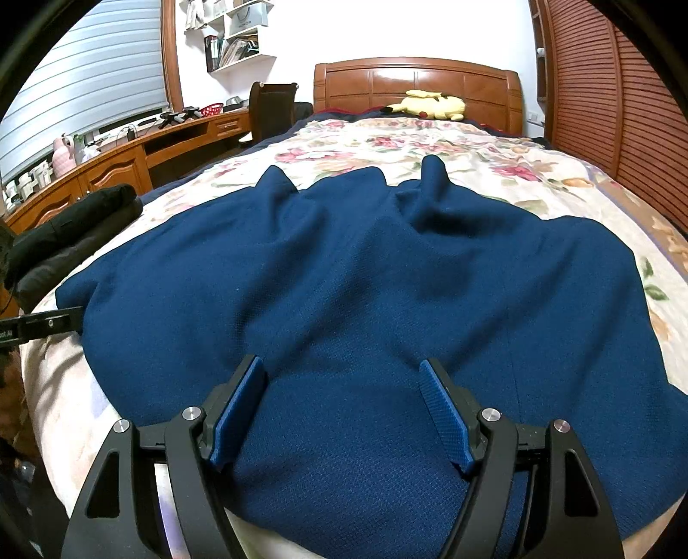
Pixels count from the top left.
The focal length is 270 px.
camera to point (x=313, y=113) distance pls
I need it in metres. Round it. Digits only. 1.59
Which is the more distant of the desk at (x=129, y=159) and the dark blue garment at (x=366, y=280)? desk
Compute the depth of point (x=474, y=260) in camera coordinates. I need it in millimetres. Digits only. 158
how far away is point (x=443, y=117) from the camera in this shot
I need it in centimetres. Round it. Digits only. 121
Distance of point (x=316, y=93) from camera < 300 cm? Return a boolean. True
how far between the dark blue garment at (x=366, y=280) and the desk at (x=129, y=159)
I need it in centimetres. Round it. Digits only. 145
